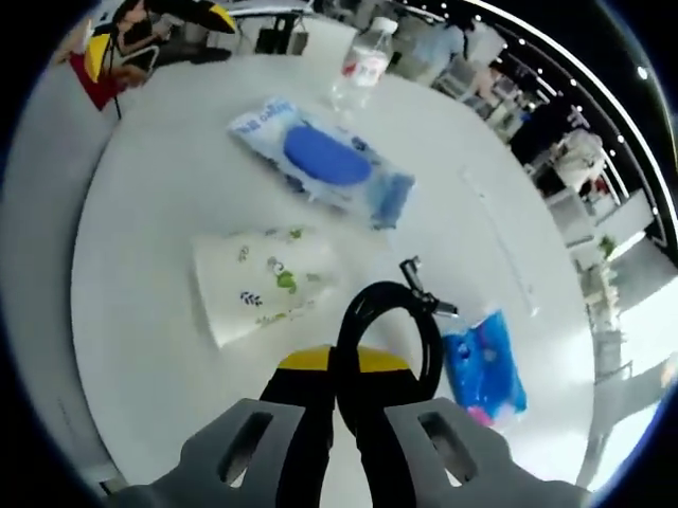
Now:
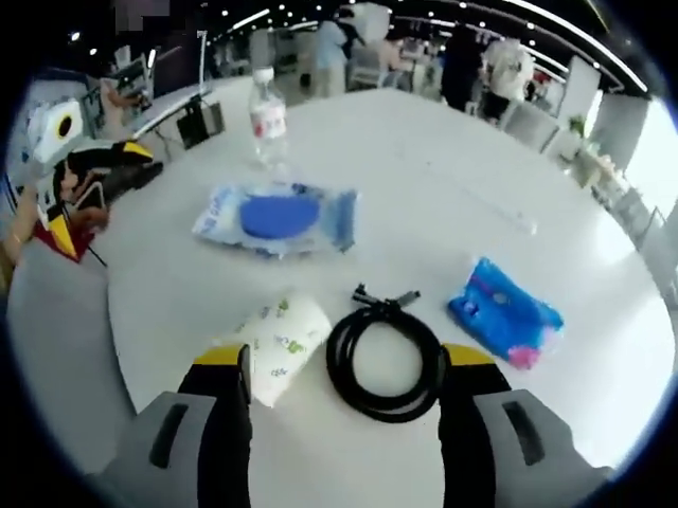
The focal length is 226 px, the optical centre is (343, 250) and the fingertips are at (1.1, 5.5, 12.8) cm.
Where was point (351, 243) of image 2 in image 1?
[391, 226]
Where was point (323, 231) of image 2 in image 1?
[366, 197]
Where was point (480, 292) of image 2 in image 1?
[476, 340]
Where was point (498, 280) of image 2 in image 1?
[500, 339]
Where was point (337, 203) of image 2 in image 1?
[390, 181]
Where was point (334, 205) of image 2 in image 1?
[386, 180]
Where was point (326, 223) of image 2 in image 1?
[372, 192]
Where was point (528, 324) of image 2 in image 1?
[497, 391]
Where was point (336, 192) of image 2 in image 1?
[393, 168]
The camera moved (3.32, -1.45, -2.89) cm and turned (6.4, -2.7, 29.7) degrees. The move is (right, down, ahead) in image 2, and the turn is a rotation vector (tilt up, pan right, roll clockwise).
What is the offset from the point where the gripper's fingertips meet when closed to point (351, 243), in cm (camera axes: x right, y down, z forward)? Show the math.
Same point in image 1: (391, 226)
Lens distortion: small
Corrected for the turn = (391, 226) rotated by (-6.4, 2.7, -29.7) degrees = (389, 227)
Shift in x = 389 - 351 = 38 px
Pixels from centre = 389 - 343 = 46 px
Depth = (focal length * move right - pixels from centre * move ahead) / shift = (226 * 3.32 - 46 * (-2.89)) / 38 = (750.32 - (-132.94)) / 38 = 883.26 / 38 = 23.2 cm
Right of the camera = (x - centre x) * depth / focal length = (351 - 343) * 23.2 / 226 = 0.8 cm
Down from the camera = (y - centre y) * depth / focal length = (243 - 250) * 23.2 / 226 = -0.7 cm
Offset = (right, down, depth) - fingertips = (0.8, -0.7, 23.2) - (1.1, 5.5, 12.8) = (-0.3, -6.2, 10.4) cm
Between the fingers? no
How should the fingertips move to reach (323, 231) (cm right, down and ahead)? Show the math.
Same point in image 1: (366, 197)
Lens distortion: small
Corrected for the turn = (366, 197) rotated by (-6.4, 2.7, -29.7) degrees = (353, 215)
Shift in x = 353 - 323 = 30 px
Pixels from centre = 353 - 343 = 10 px
Depth = (focal length * move right - pixels from centre * move ahead) / shift = (226 * 3.32 - 10 * (-2.89)) / 30 = (750.32 - (-28.9)) / 30 = 779.22 / 30 = 26.0 cm
Right of the camera = (x - centre x) * depth / focal length = (323 - 343) * 26.0 / 226 = -2.3 cm
Down from the camera = (y - centre y) * depth / focal length = (231 - 250) * 26.0 / 226 = -2.2 cm
Offset = (right, down, depth) - fingertips = (-2.3, -2.2, 26.0) - (1.1, 5.5, 12.8) = (-3.4, -7.7, 13.2) cm
Between the fingers? no
